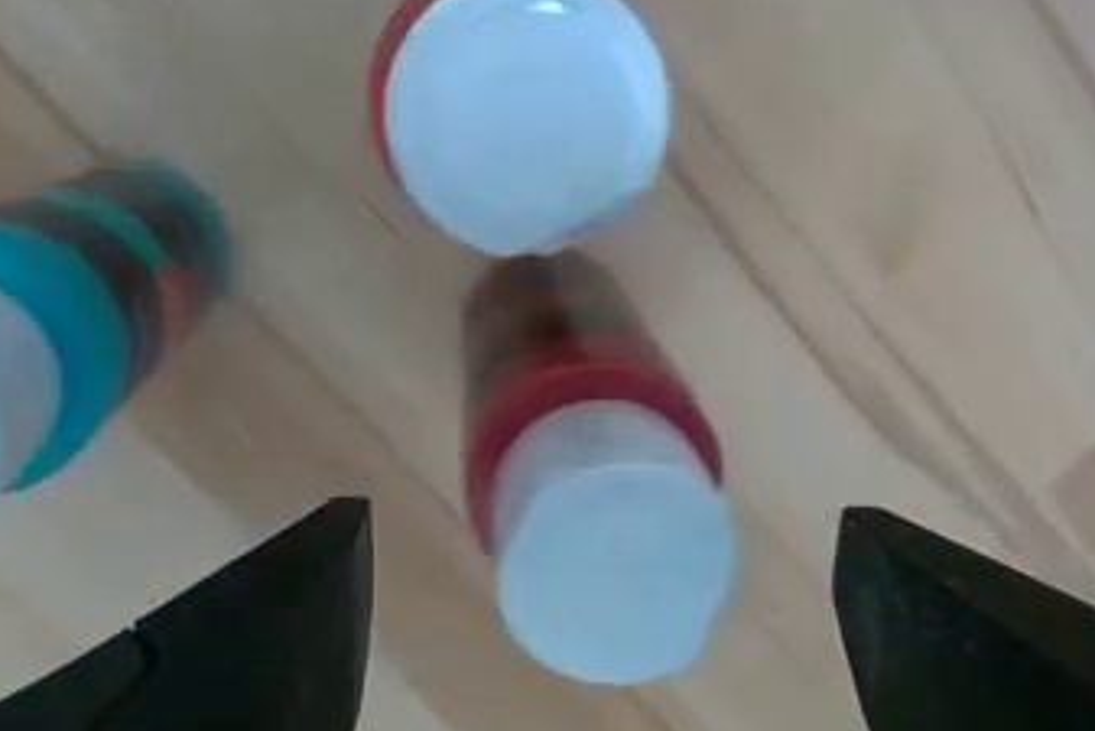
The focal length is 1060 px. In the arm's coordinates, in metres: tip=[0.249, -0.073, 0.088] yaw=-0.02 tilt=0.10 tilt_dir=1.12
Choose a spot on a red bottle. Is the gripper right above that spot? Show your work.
Red bottle: pixel (599, 521)
Going straight down, the gripper lands at: (613, 536)
Offset right in the picture ≈ -0.001 m
Offset up in the picture ≈ 0.001 m
Picture right, in the arm's axes = (cos(yaw), sin(yaw)) = (cos(-0.02), sin(-0.02)) = (1.000, -0.020)
Picture up, in the arm's axes = (-sin(yaw), cos(yaw)) = (0.020, 1.000)
Move = offset right × picture right + offset up × picture up = -0.001 × (1.000, -0.020) + 0.001 × (0.020, 1.000) = (-0.001, 0.001) m
Goal = tip + move = (0.249, -0.073) + (-0.001, 0.001) = (0.248, -0.072) m
Distance to move = √((-0.001)² + 0.001²) = 0.001 m
Lined up (within 0.02 m)? 0.001 < 0.02, so yes
